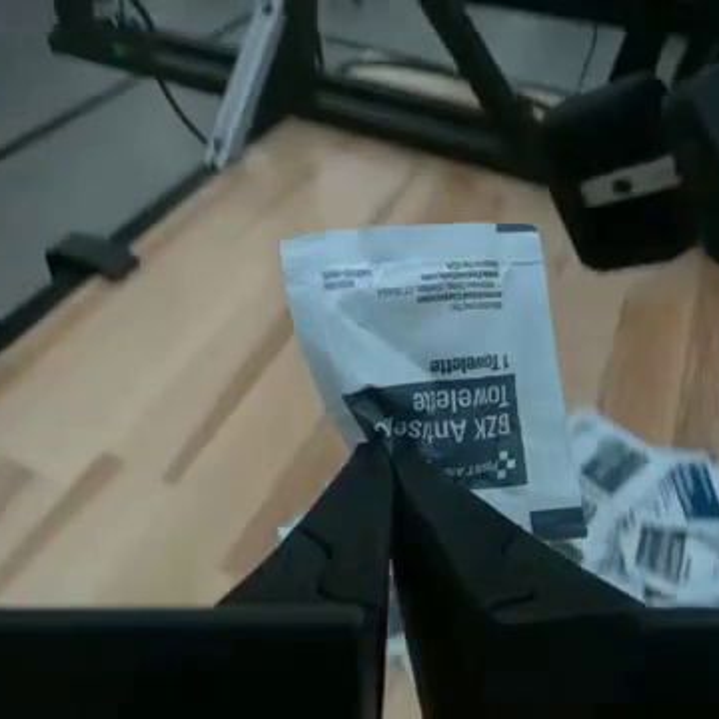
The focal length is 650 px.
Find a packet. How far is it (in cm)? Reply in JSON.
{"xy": [420, 312], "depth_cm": 11.5}
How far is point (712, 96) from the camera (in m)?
0.167
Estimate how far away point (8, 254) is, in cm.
162.3
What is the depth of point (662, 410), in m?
0.370
